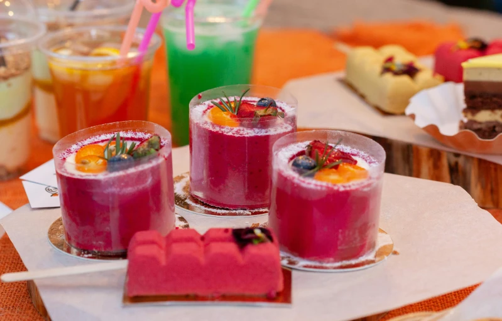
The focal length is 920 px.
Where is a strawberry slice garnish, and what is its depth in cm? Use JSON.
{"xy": [329, 152], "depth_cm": 57.0}
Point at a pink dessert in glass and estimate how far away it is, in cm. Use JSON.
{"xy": [114, 185], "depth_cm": 55.5}
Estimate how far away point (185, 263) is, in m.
0.530
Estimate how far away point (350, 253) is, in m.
0.571
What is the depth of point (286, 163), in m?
0.567
